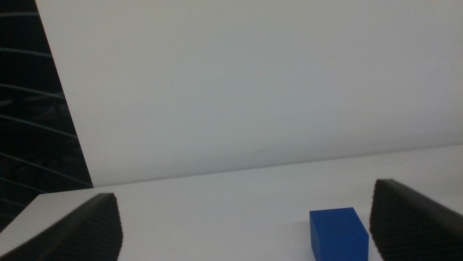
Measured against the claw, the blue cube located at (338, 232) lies right.
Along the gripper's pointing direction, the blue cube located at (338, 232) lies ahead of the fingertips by 17.0 cm.
